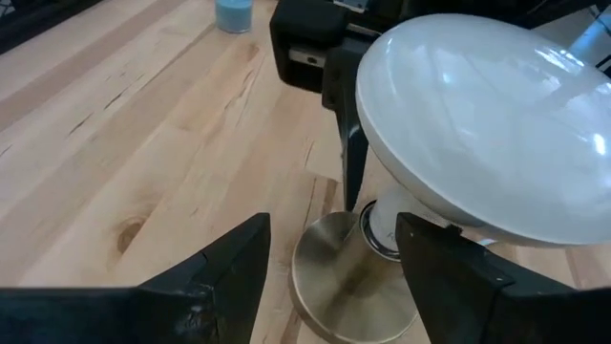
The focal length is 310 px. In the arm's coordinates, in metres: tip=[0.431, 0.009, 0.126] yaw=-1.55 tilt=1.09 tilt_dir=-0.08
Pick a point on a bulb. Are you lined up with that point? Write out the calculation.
Bulb: at (487, 124)
Going straight down, the gripper lands at: (336, 229)
Offset right in the image ~ 0.026 m
Offset up in the image ~ 0.003 m
Image right, in the arm's axes = (cos(yaw), sin(yaw)) = (cos(-1.55), sin(-1.55)) = (0.021, -1.000)
Image up, in the arm's axes = (-sin(yaw), cos(yaw)) = (1.000, 0.021)
Move = offset right * image right + offset up * image up = 0.026 * (0.021, -1.000) + 0.003 * (1.000, 0.021) = (0.004, -0.026) m
New position = tip + move = (0.431, 0.009) + (0.004, -0.026) = (0.435, -0.017) m
Length of the move = sqrt(0.004**2 + (-0.026)**2) = 0.026 m
Lined up (within 0.02 m)? 0.026 >= 0.02, so no
